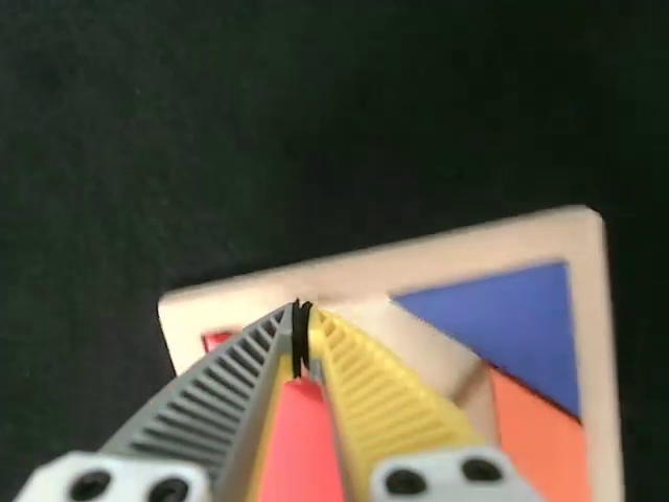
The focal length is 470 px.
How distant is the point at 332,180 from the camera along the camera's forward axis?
0.115 meters

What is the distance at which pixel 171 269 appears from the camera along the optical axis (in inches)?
4.83

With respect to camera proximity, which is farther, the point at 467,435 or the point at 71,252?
the point at 71,252

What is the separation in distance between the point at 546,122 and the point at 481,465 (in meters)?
0.077

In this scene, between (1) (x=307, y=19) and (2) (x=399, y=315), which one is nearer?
(1) (x=307, y=19)

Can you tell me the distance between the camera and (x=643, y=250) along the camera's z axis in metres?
0.119

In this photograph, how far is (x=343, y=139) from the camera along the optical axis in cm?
11.2

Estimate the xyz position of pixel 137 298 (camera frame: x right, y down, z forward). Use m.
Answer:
(-0.049, 0.014, 0.126)

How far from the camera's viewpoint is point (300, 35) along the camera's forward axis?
10.5 cm

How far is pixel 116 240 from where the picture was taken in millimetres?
122

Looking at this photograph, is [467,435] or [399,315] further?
[399,315]

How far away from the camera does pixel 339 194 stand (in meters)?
0.116

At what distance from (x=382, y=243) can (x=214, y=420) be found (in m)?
0.058

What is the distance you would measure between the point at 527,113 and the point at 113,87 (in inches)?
3.76

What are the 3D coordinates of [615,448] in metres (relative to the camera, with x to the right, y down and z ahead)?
(0.082, 0.057, 0.134)

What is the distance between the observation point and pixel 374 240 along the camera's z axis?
0.120 meters

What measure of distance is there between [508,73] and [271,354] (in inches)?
3.21

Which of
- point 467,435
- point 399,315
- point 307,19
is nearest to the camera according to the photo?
point 467,435

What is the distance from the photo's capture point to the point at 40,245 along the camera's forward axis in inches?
4.88

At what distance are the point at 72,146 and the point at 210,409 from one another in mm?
72

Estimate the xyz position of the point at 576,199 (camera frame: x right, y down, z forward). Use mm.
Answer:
(61, -11, 115)

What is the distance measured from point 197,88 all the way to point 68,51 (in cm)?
3.1

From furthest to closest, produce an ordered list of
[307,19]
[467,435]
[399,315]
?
[399,315]
[307,19]
[467,435]
